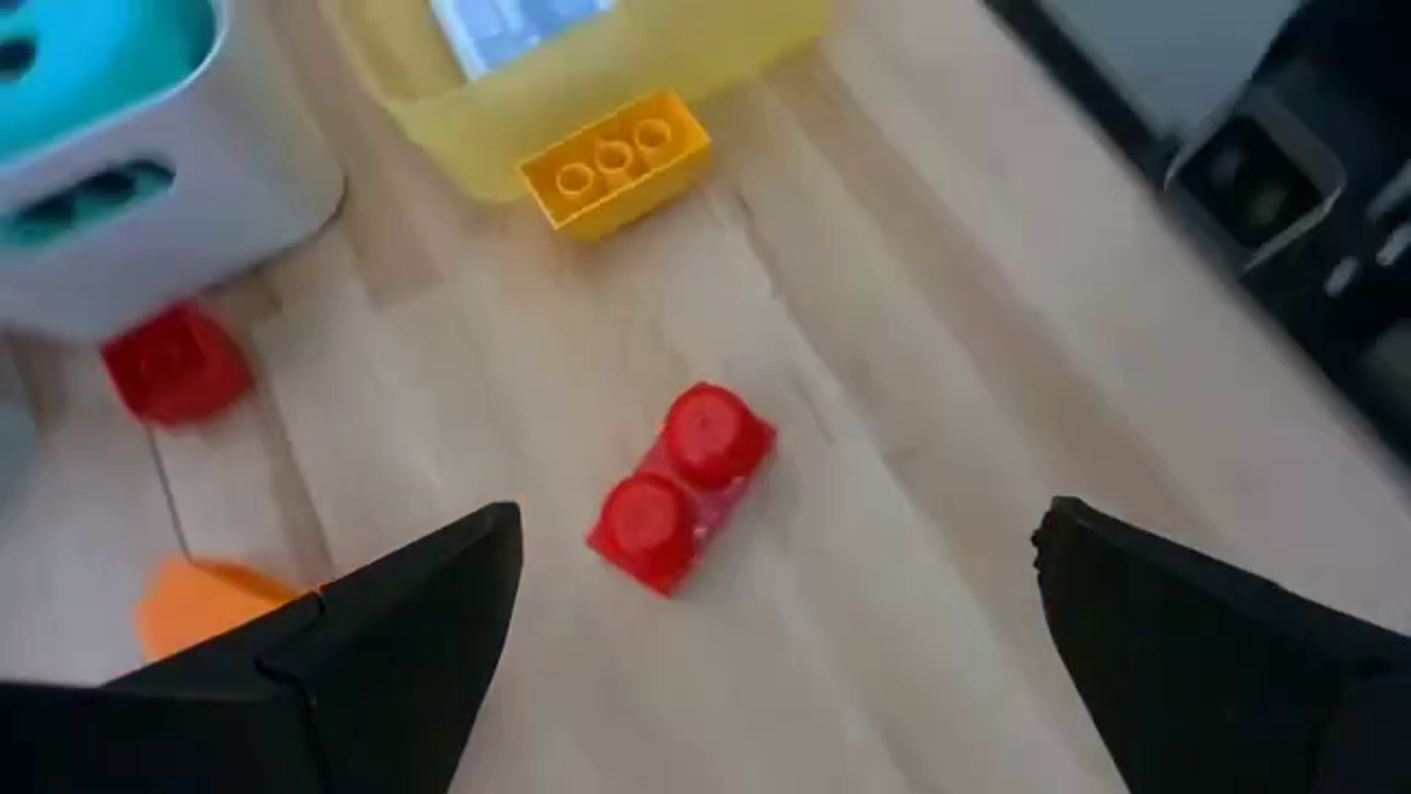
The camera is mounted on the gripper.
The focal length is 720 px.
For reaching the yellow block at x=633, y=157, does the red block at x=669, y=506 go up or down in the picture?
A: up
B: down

A

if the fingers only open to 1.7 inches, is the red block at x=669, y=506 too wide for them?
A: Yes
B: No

B

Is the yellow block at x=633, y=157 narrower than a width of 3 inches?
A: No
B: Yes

B

